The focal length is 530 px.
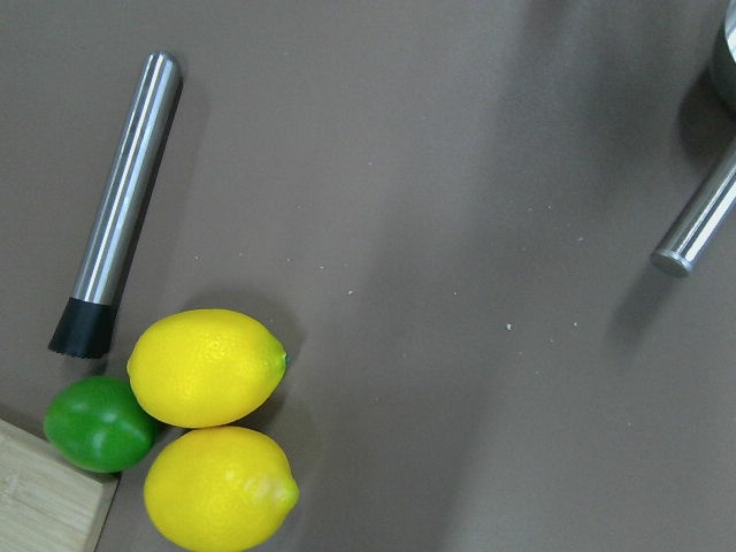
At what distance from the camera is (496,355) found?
12.27 inches

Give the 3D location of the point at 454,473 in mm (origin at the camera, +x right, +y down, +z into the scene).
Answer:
(50, 115, 308)

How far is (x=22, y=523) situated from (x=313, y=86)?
337 mm

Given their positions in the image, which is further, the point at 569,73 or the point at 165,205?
the point at 165,205

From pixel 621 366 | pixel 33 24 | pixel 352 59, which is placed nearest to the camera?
pixel 621 366

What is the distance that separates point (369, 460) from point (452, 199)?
0.17m

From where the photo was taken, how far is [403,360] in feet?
1.05

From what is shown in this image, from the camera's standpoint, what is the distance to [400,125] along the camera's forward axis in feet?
1.10

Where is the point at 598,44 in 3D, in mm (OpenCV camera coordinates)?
(138, -139, 321)

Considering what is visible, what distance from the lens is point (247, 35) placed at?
36.3 cm

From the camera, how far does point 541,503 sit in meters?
0.30

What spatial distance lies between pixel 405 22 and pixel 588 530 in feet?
1.06

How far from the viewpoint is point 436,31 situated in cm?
34.0

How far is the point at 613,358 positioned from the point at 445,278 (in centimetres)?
10.4

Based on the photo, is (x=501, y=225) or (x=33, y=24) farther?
(x=33, y=24)

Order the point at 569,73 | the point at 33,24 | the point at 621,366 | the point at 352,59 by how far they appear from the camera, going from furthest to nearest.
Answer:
the point at 33,24
the point at 352,59
the point at 569,73
the point at 621,366

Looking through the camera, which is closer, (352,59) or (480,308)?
(480,308)

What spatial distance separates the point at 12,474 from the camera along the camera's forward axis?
1.120 feet

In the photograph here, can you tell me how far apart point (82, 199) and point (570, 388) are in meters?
0.34

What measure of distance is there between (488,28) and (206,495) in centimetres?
31.6

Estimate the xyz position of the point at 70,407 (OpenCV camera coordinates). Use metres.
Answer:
(-0.172, 0.077, 0.305)

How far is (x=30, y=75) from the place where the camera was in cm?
39.1

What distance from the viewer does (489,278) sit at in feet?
1.04
